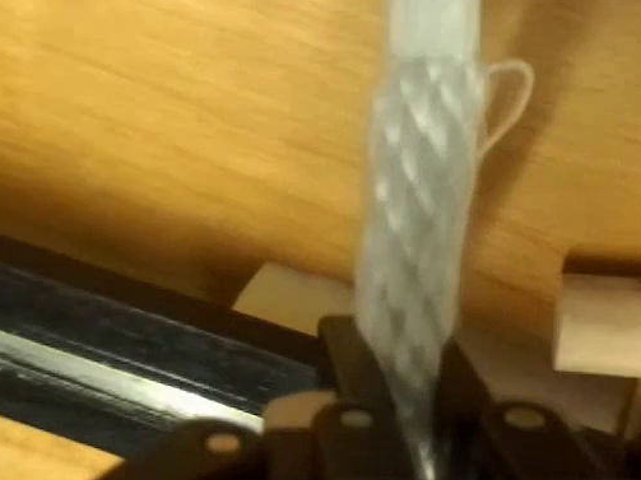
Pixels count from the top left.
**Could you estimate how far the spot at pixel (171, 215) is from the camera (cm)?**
31.0

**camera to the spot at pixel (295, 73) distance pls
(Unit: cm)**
27.5

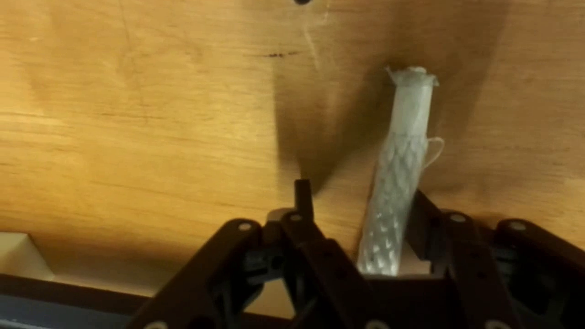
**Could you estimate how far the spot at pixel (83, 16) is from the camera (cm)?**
15.3

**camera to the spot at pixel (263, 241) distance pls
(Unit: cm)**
11.9

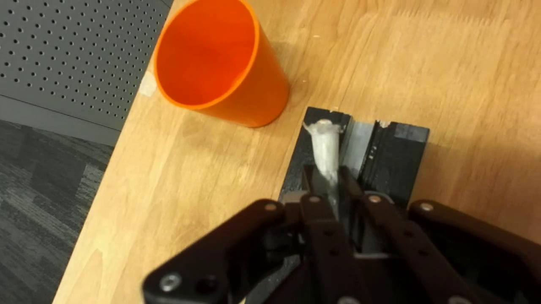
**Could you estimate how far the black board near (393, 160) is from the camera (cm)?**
16.2

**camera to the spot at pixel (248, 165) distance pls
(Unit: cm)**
25.9

